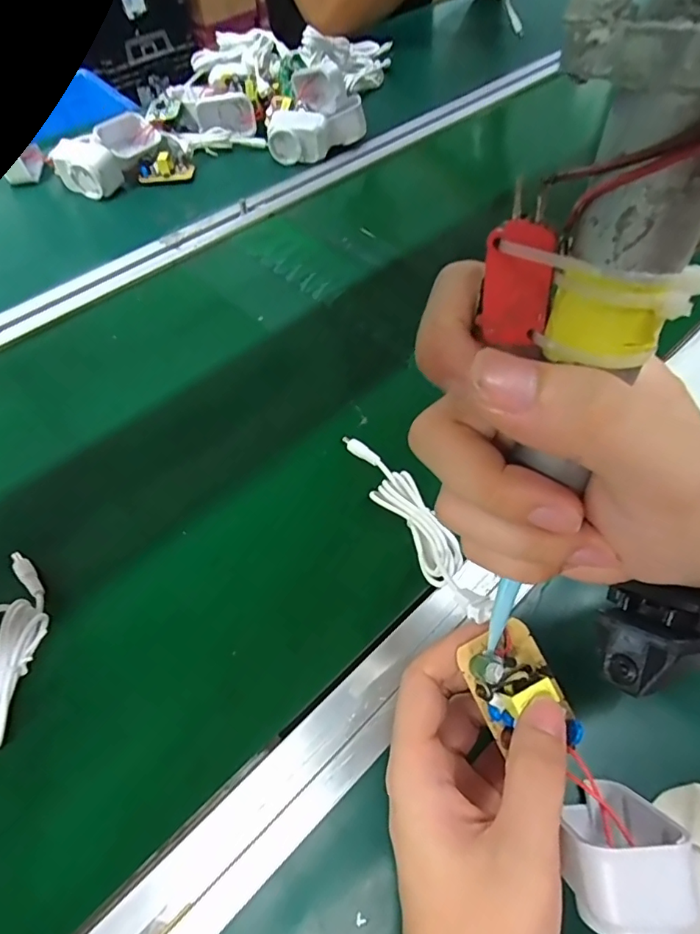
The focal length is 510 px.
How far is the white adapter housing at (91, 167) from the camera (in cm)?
57.8
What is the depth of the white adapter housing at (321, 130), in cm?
60.8
